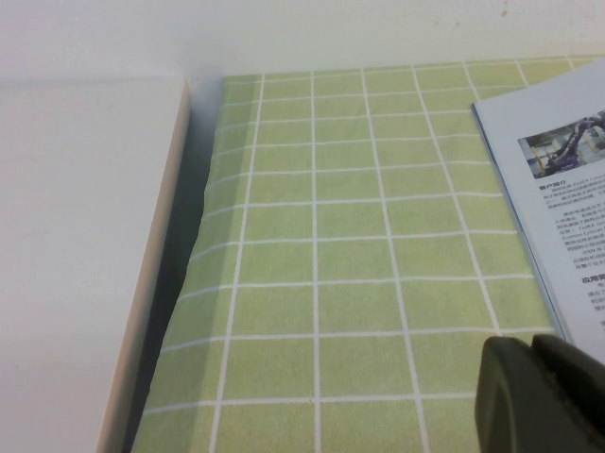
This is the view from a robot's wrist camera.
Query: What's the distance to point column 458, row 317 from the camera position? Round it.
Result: 13 inches
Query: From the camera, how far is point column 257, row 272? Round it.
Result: 14 inches
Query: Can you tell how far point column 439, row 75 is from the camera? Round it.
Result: 22 inches
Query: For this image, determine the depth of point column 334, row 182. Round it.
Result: 17 inches
